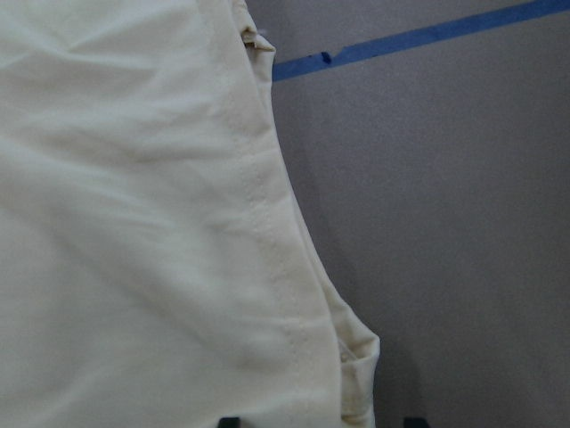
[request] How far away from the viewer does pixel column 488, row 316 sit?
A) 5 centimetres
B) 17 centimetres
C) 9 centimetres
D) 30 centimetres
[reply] B
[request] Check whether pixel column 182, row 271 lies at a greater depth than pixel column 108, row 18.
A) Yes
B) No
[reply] B
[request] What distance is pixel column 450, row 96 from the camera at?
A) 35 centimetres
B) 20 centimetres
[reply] B
